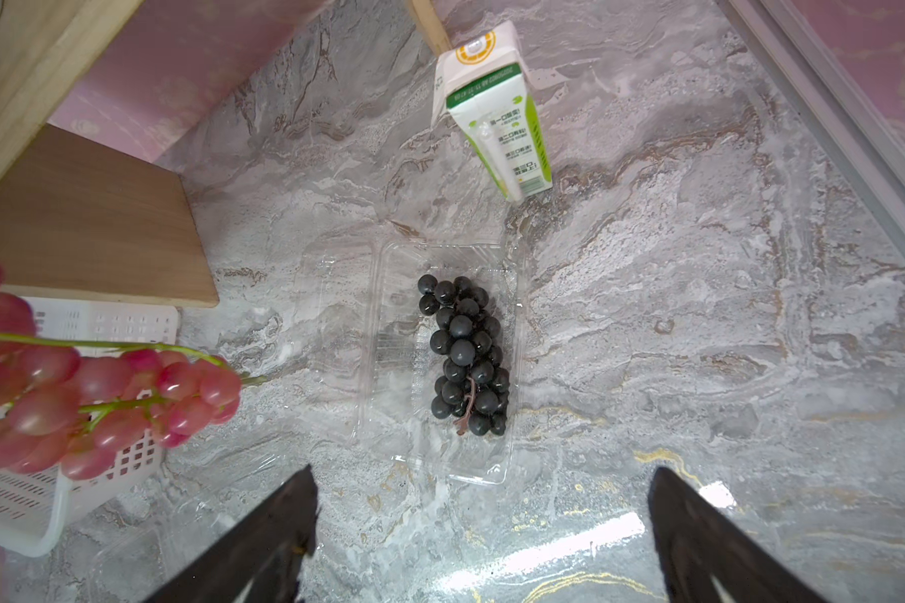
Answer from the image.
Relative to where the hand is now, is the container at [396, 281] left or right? left
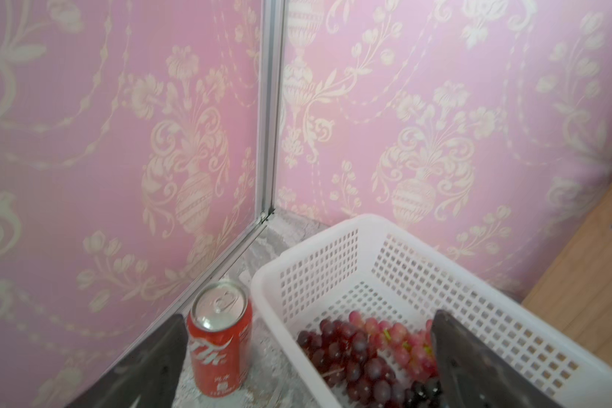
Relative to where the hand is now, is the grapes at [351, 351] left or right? right
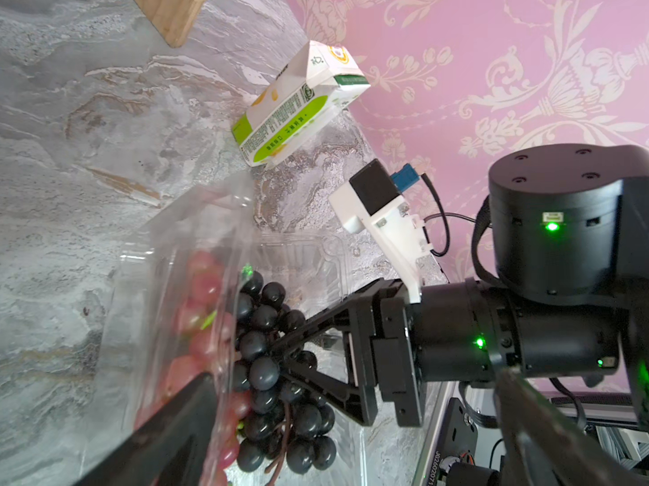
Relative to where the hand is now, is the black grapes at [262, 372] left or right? left
